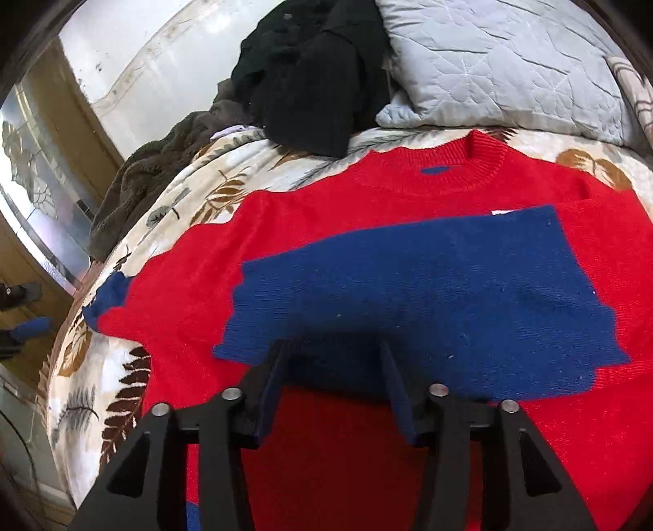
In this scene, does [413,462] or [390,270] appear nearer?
[413,462]

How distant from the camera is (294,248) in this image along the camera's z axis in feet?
0.577

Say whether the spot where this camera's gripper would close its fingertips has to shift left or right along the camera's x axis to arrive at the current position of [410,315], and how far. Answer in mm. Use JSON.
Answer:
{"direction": "right", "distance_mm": 37}

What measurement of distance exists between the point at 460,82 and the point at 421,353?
0.313 meters

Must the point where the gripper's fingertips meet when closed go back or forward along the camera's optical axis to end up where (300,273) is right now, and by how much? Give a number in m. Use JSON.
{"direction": "forward", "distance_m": 0.023}

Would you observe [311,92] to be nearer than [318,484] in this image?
No

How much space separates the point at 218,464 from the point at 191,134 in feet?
2.238

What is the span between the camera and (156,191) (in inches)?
18.35

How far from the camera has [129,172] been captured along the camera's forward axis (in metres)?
0.438

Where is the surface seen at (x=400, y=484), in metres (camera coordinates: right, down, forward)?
(0.028, 0.083, 0.074)

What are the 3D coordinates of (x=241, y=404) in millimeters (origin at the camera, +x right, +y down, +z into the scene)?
(-29, 40, 70)

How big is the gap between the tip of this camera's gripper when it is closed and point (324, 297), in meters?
0.027

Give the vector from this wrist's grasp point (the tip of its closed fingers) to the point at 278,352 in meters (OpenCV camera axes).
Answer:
(-0.023, -0.006, -0.029)

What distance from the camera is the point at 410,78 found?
230 mm

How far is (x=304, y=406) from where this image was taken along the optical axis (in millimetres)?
109

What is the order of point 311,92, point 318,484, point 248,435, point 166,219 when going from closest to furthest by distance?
point 248,435, point 318,484, point 311,92, point 166,219

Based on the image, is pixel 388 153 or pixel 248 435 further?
pixel 388 153

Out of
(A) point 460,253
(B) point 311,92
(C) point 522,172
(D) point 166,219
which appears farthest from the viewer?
(D) point 166,219

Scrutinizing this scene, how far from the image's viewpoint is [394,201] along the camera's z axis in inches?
7.01

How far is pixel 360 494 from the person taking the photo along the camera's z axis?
7.5 centimetres

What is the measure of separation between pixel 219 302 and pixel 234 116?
478 millimetres

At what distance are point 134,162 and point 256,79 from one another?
1.295 feet

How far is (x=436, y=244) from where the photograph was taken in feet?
0.431

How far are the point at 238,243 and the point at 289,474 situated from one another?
0.178 meters

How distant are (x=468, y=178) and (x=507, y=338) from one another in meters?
0.140

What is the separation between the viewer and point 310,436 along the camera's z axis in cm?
9.9

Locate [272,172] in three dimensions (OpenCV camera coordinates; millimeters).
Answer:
(-86, -155, 337)
